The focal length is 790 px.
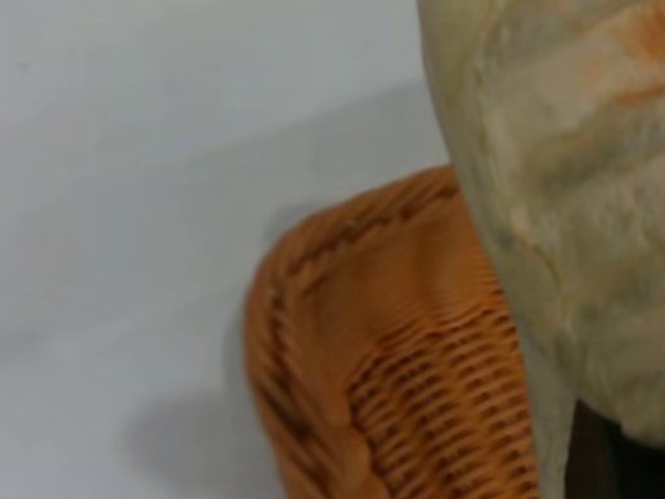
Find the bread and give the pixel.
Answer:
(601, 188)

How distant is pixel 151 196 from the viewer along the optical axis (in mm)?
308

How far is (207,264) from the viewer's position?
30.3cm

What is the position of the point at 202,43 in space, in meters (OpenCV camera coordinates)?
(-0.053, -0.085, 0.330)

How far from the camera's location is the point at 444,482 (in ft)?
0.921

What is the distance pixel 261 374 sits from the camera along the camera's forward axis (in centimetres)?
19.3

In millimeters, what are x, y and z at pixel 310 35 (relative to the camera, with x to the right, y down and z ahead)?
(-9, -90, 336)

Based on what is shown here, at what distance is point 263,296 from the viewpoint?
19.7cm

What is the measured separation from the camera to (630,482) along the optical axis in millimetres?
98

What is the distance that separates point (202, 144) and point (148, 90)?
0.102 feet

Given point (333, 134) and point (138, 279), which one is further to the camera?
point (333, 134)

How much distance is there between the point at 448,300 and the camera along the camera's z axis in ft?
0.923

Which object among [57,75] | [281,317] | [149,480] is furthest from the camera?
[57,75]

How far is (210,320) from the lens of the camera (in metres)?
0.297

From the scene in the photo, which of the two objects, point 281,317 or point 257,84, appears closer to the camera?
point 281,317

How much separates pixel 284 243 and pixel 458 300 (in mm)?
102

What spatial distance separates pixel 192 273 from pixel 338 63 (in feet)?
0.357

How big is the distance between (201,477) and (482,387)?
107 mm
